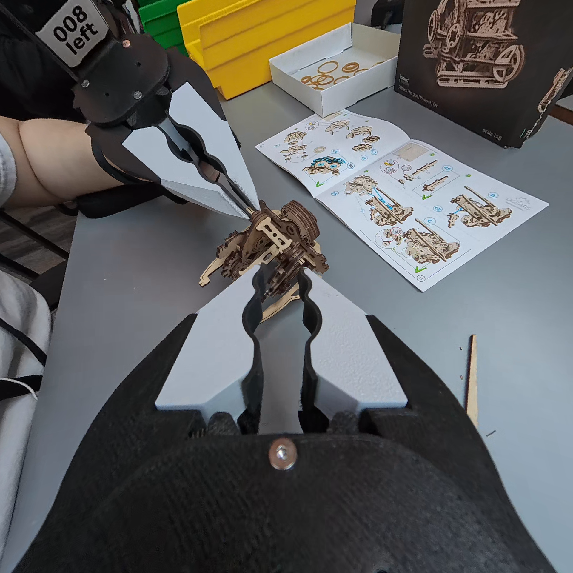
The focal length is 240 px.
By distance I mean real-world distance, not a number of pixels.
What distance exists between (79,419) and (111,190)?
11.23 inches

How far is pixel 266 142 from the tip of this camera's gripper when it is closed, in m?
0.277

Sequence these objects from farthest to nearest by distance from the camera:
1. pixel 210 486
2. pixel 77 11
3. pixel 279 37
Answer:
pixel 279 37 > pixel 77 11 > pixel 210 486

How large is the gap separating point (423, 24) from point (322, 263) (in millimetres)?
320

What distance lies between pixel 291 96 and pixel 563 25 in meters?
0.329

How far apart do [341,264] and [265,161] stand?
0.652 ft

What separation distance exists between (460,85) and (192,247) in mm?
343

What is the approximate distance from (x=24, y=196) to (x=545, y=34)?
58.0 cm

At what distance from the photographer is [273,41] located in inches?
15.98

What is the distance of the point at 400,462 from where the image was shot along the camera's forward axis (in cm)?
4.9

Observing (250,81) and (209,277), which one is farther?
(250,81)

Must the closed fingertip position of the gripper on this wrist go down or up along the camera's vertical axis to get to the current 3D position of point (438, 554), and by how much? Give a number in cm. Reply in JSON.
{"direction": "down", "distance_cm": 5.6}

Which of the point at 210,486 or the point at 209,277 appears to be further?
the point at 209,277

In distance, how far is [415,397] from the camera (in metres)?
0.065

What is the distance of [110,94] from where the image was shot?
166mm

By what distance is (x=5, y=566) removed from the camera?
156 mm

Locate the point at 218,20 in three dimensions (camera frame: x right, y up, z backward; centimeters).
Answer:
(-10.1, 39.8, -36.0)

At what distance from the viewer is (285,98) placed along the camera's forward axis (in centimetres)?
40.9

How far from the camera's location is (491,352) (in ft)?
0.531

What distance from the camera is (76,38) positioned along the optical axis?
155 millimetres

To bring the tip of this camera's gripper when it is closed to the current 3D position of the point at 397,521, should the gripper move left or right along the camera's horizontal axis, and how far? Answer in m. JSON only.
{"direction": "right", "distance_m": 0.021}

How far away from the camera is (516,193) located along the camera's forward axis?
220 millimetres

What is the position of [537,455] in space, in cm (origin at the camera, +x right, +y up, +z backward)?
(13.9, -9.3, -13.3)

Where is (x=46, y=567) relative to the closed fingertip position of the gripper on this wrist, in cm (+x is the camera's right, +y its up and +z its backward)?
(-3.8, -6.0, 11.4)

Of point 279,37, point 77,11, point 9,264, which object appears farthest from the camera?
point 9,264

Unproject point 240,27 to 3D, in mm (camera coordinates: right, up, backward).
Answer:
(-73, 404, -376)

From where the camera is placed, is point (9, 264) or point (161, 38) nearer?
point (161, 38)
